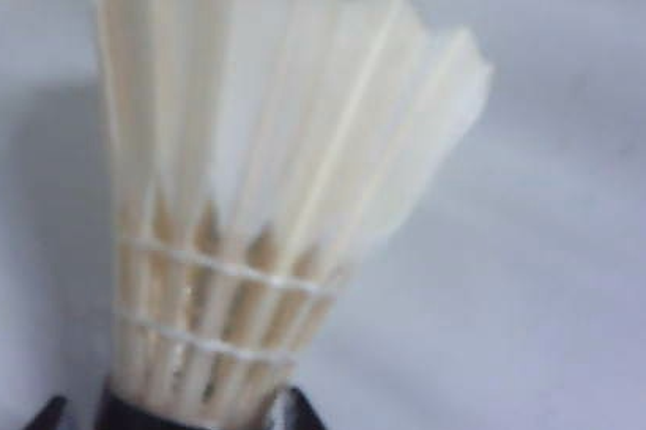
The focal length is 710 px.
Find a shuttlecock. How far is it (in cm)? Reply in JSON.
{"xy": [287, 112], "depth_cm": 9.2}
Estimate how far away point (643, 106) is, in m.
0.14
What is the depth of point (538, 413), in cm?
12.0
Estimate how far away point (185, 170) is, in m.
0.09
